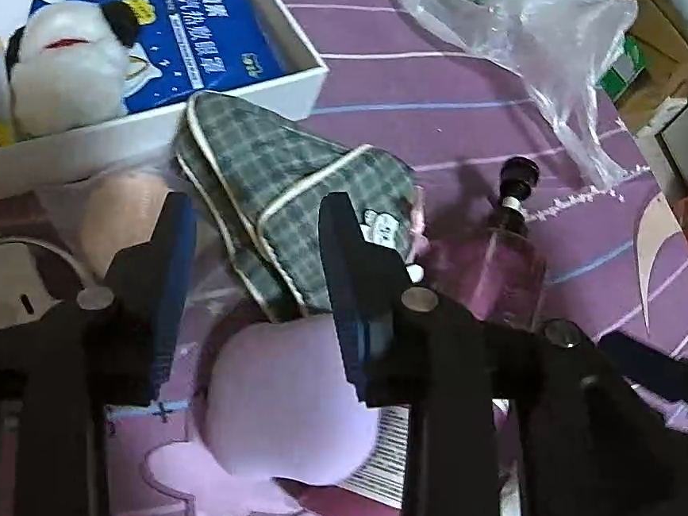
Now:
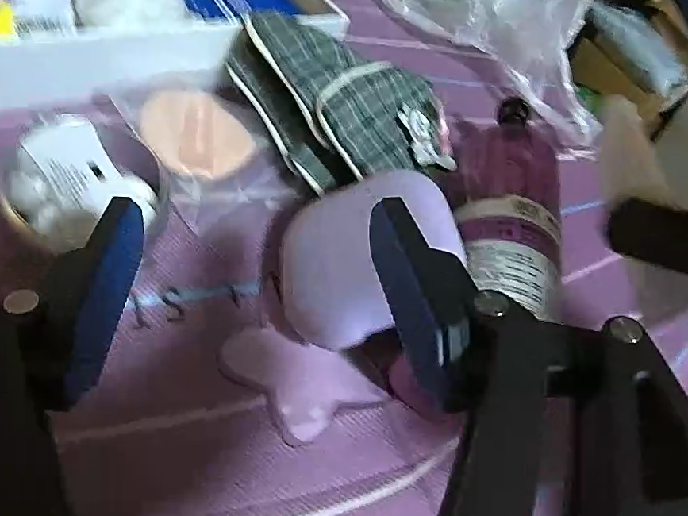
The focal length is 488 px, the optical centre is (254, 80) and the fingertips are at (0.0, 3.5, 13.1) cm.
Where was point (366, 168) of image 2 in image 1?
[307, 297]
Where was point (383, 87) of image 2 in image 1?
[343, 191]
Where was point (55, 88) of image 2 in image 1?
out of view
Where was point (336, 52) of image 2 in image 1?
[289, 150]
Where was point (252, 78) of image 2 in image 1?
[199, 169]
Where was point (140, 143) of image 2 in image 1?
[71, 265]
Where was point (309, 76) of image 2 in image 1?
[252, 187]
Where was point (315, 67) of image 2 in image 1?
[260, 175]
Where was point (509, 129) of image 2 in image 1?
[497, 236]
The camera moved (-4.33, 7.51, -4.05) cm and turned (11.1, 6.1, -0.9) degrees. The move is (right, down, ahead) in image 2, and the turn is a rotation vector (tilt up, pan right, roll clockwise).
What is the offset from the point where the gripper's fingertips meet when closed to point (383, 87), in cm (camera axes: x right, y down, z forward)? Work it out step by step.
Match in image 1: (343, 191)
Lens distortion: small
With the camera's turn undone = (343, 191) rotated by (-11.1, -6.1, 0.9) degrees = (291, 295)
Parallax in y = 295 - 87 = 208 px
Pixels from centre = 295 - 80 = 215 px
Depth = (focal length * move down - pixels from centre * move ahead) / parallax = (488 * 7.51 - 215 * (-4.05)) / 208 = (3664.88 - (-870.75)) / 208 = 4535.63 / 208 = 21.8 cm
Right of the camera = (x - centre x) * depth / focal length = (383 - 254) * 21.8 / 488 = 5.8 cm
Down from the camera = (y - centre y) * depth / focal length = (87 - 80) * 21.8 / 488 = 0.3 cm
Offset = (right, down, depth) - fingertips = (5.8, 0.3, 21.8) - (0.0, 3.5, 13.1) = (5.8, -3.2, 8.7) cm
Between the fingers? no
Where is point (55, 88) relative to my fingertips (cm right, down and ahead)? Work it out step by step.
Match in image 1: out of view, so can't triangulate
Depth ≈ 19.9 cm
Right of the camera ≈ -8.6 cm
Down from the camera ≈ 0.3 cm
Offset = (right, down, depth) - fingertips = (-8.6, 0.3, 19.9) - (0.0, 3.5, 13.1) = (-8.6, -3.2, 6.8) cm
Between the fingers? no
